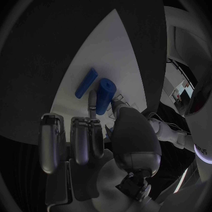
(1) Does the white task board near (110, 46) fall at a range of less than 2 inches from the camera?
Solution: no
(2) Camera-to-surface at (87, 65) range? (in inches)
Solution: about 4.0 inches
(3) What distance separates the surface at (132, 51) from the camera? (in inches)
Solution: about 4.3 inches
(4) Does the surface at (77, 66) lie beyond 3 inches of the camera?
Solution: yes
